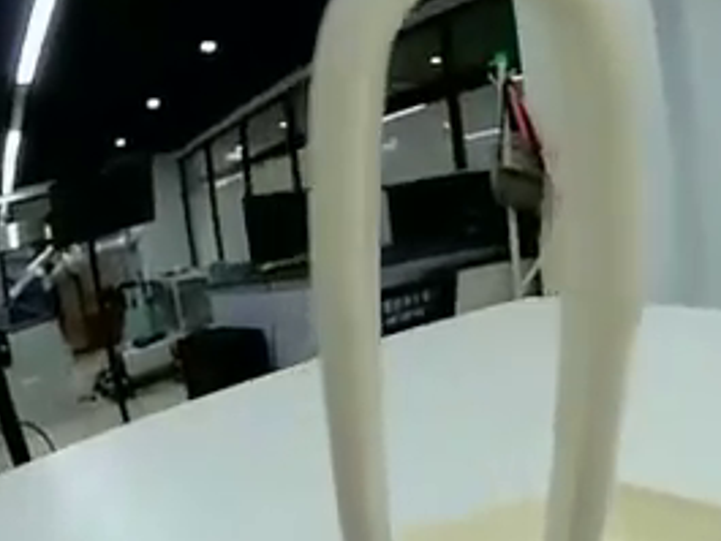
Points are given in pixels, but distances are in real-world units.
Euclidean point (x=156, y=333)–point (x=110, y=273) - 2.0 ft
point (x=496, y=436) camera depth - 1.3 ft
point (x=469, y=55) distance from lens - 11.9 ft
